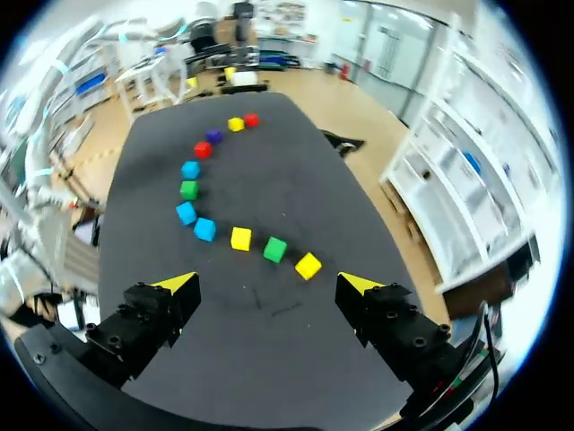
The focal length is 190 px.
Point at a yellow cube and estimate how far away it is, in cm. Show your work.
Pixel: (308, 267)
Endpoints: (300, 274), (316, 258)
Span in the image = sqrt((316 - 300)**2 + (274 - 258)**2) = 23 px
Real span ~ 4.0 cm
Depth = focal length * real span / span in the image = 190 * 4.0 / 23 = 33.0 cm
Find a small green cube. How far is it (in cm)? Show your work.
Pixel: (275, 247)
Endpoints: (270, 260), (279, 239)
Span in the image = sqrt((279 - 270)**2 + (260 - 239)**2) = 23 px
Real span ~ 4.0 cm
Depth = focal length * real span / span in the image = 190 * 4.0 / 23 = 33.0 cm
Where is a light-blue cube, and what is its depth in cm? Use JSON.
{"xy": [204, 229], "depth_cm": 32.9}
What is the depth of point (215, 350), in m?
0.24
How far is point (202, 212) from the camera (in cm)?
38.1
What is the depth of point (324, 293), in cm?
31.7
